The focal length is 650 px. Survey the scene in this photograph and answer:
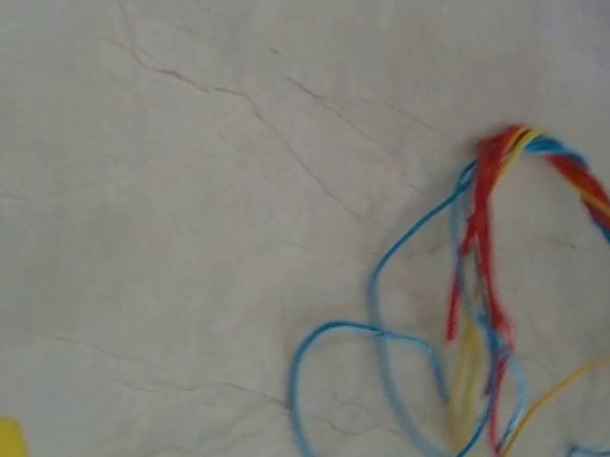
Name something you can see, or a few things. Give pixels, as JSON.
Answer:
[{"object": "cables", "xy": [592, 218]}]

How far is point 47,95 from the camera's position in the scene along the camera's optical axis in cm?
17.4

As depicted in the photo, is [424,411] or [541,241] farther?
[541,241]

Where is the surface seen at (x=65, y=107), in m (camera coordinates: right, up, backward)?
(-0.065, 0.033, -0.177)

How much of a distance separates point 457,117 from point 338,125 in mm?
53

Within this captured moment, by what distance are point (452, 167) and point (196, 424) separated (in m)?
0.129

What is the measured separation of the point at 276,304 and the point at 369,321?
0.126ft

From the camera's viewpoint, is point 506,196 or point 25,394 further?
point 506,196

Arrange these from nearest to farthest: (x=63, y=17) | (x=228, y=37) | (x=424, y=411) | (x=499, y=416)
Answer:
(x=63, y=17)
(x=228, y=37)
(x=424, y=411)
(x=499, y=416)

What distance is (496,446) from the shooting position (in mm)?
273

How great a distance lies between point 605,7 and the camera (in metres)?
0.278

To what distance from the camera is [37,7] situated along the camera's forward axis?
17.0 centimetres

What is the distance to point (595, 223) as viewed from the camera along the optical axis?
289mm

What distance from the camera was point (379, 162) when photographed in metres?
0.229

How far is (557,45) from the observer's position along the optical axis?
0.266 m

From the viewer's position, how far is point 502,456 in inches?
10.84

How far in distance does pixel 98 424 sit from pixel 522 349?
173 millimetres

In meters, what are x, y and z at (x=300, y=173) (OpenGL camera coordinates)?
(-0.001, 0.018, -0.214)
